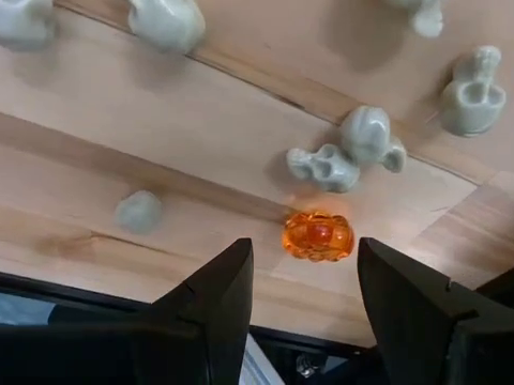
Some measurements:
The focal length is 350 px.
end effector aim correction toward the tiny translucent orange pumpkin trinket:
Right 0.1 inches, up 0.2 inches
